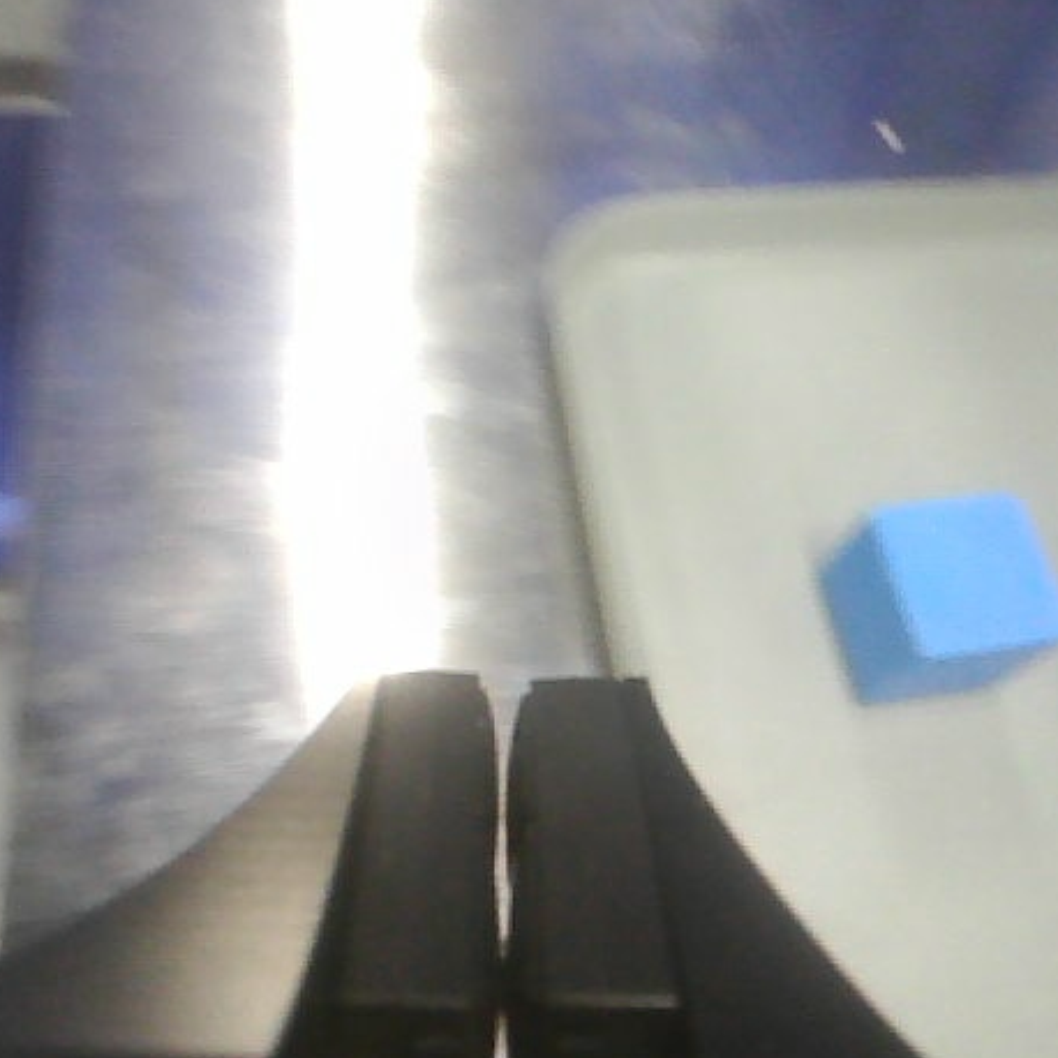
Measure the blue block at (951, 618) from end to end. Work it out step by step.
True span ~ 4.3 cm
Endpoints: (912, 501), (974, 687)
Span in the image = sqrt((974 - 912)**2 + (687 - 501)**2) = 196 px
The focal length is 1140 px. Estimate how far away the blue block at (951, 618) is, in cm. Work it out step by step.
Distance from the camera = focal length * true span / span in the image = 1140 * 4.3 / 196 = 25.0 cm
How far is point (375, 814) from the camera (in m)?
0.092
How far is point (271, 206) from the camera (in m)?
0.319
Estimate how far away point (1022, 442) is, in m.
0.299
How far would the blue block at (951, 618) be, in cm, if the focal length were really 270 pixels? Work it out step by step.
Distance from the camera = focal length * true span / span in the image = 270 * 4.3 / 196 = 5.9 cm
